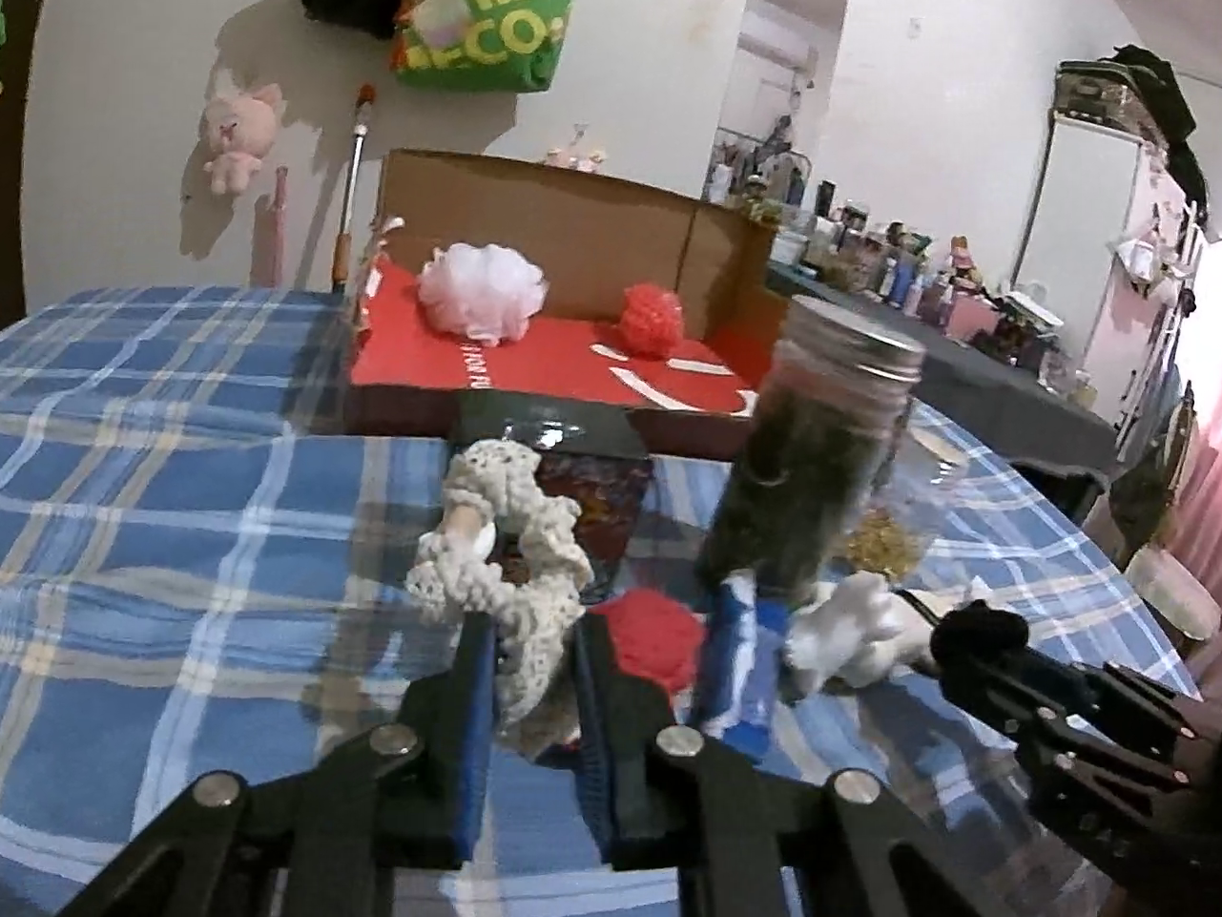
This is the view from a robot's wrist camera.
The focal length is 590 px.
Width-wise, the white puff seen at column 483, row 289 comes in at 10 centimetres.
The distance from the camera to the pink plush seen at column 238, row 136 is 94 centimetres.
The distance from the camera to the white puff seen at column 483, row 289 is 41 centimetres.
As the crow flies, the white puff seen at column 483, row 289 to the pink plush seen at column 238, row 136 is 97 centimetres.
